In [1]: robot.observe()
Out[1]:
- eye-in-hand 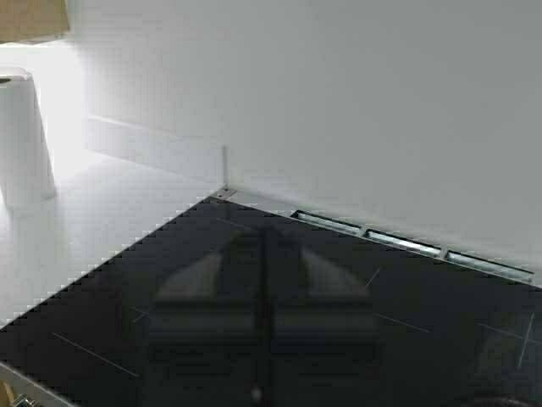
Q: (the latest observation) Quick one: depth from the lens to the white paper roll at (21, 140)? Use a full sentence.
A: The camera is separated from the white paper roll at (21, 140) by 964 millimetres.
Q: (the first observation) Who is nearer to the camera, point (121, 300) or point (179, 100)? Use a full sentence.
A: Of point (121, 300) and point (179, 100), the one in front from the camera's view is point (121, 300).
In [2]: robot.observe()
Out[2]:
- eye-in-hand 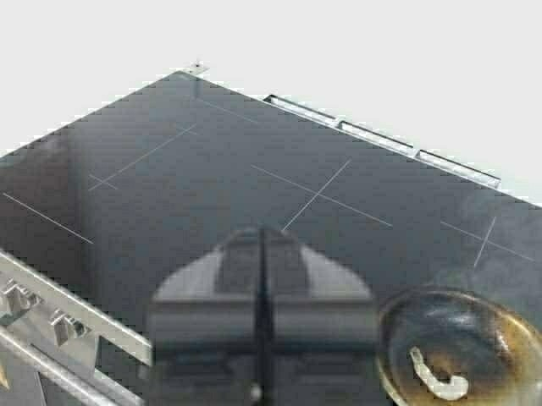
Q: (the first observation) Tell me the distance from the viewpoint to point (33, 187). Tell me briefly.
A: Point (33, 187) lies at roughly 1030 millimetres from the camera.
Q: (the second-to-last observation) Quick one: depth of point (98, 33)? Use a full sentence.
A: Relative to the camera, point (98, 33) sits at a depth of 1062 millimetres.
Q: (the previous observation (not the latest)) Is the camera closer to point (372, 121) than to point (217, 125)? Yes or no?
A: Yes.
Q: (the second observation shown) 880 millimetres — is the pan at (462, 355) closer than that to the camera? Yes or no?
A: Yes.
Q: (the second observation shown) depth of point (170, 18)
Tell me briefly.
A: Point (170, 18) lies at roughly 989 millimetres from the camera.
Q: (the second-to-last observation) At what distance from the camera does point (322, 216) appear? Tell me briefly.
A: The distance between the lens and point (322, 216) is 1004 millimetres.
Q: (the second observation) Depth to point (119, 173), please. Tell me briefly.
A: Along the camera's viewing axis, point (119, 173) is 756 millimetres out.
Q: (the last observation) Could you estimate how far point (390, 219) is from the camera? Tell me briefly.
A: Looking through the camera, point (390, 219) is about 752 millimetres away.
